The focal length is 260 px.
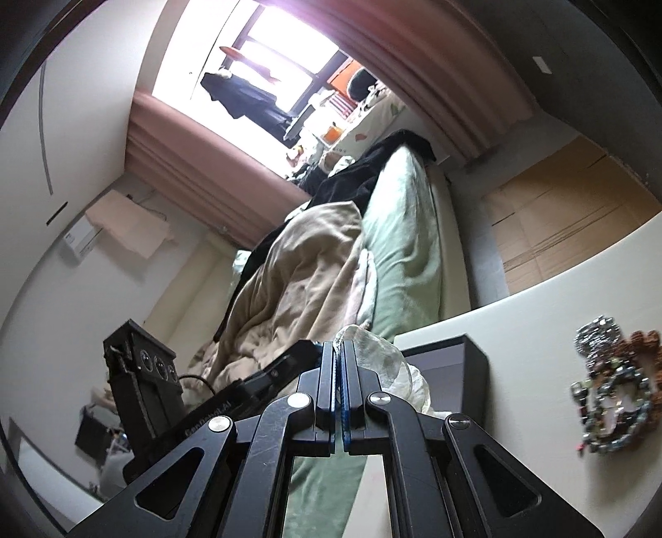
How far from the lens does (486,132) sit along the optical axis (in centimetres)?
106.8

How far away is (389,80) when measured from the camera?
1001 millimetres

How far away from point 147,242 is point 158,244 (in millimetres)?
119

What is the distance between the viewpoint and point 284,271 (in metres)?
0.71

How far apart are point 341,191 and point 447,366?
97.4cm

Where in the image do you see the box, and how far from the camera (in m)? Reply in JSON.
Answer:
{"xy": [447, 380], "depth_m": 0.240}

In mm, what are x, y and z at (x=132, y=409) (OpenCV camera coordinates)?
(-130, 80, 111)

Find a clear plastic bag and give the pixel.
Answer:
(384, 364)

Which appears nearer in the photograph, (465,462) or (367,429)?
(465,462)

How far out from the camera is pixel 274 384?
0.16 m

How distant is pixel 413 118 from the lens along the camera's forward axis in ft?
4.01

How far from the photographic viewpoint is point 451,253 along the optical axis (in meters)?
0.74

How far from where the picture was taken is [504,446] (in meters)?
0.15

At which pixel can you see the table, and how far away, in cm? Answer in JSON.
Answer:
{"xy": [538, 314], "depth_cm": 20.2}

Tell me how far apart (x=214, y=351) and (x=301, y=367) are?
1128mm

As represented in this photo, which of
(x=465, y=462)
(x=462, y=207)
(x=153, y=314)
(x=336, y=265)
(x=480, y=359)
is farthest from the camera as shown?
(x=153, y=314)

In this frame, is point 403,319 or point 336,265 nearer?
point 403,319

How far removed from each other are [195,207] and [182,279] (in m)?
0.70

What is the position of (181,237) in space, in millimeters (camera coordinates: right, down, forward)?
(-1558, -484, 2229)

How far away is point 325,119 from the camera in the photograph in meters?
2.01
